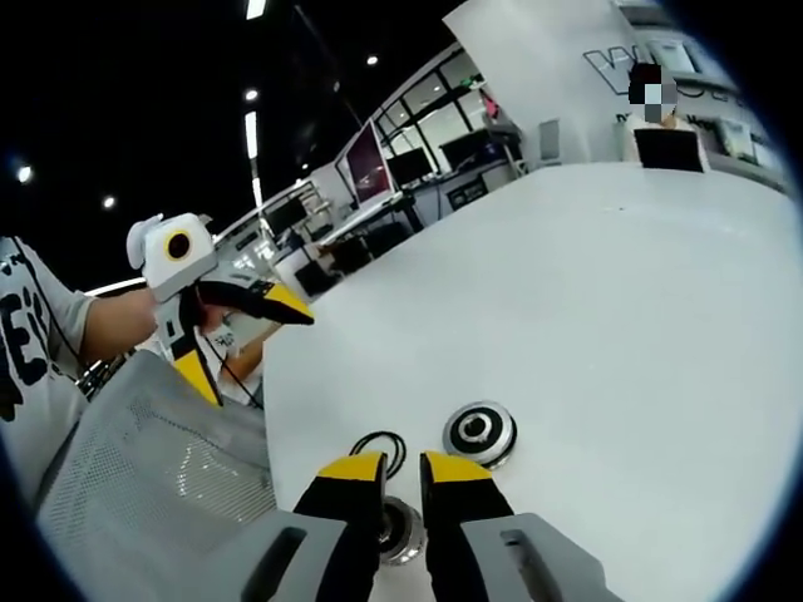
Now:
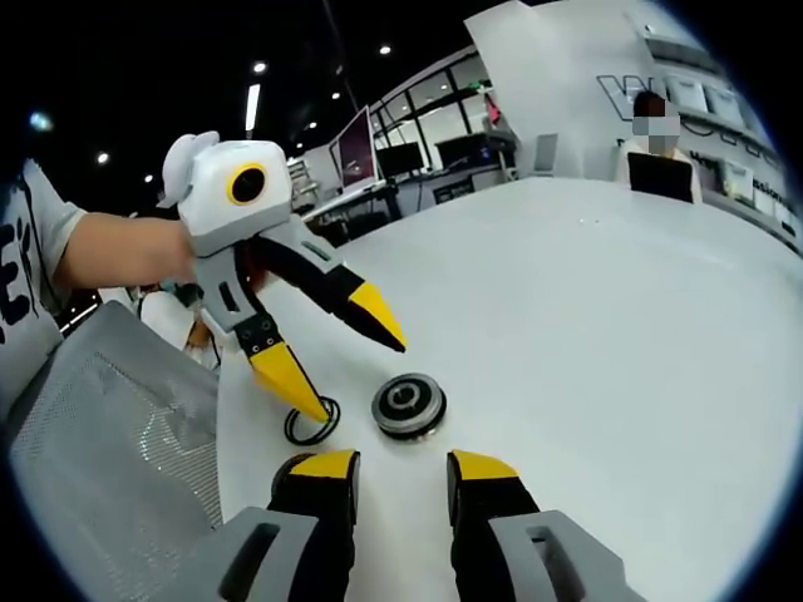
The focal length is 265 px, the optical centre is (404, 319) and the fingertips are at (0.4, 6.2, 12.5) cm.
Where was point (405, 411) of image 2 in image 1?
[479, 444]
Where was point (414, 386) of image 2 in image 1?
[485, 417]
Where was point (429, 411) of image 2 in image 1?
[502, 442]
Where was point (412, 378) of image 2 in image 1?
[480, 406]
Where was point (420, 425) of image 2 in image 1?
[494, 456]
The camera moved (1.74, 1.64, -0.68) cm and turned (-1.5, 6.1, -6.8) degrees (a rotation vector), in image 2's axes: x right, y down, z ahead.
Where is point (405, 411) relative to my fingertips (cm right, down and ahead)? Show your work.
Match in image 1: (479, 444)
Lens distortion: too large to triangulate
Depth by eye ≈ 13.9 cm
Right of the camera ≈ 0.1 cm
Down from the camera ≈ 5.0 cm
Offset = (right, down, depth) − fingertips = (0.1, 5.0, 13.9) − (0.4, 6.2, 12.5) = (-0.3, -1.2, 1.4) cm
Between the fingers? maybe
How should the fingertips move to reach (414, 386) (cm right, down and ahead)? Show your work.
Match in image 1: (485, 417)
Lens distortion: too large to triangulate
Depth by eye ≈ 15.2 cm
Right of the camera = (x − centre x) × depth ÷ focal length = (414 − 404) × 15.2 ÷ 265 = 0.6 cm
Down from the camera = (y − centre y) × depth ÷ focal length = (386 − 319) × 15.2 ÷ 265 = 3.8 cm
Offset = (right, down, depth) − fingertips = (0.6, 3.8, 15.2) − (0.4, 6.2, 12.5) = (0.2, -2.4, 2.7) cm
Between the fingers? no
